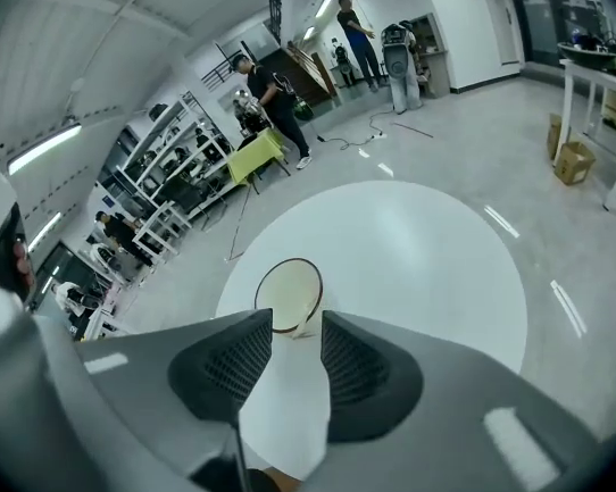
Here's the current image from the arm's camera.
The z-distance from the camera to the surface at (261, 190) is 8.2 feet.
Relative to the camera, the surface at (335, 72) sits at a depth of 12.6 feet.
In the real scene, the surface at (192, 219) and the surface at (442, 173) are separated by 15.0 feet, point to point.
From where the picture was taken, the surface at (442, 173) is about 3.7 feet away.
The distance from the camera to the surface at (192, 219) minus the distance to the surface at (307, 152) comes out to 4.0 feet.
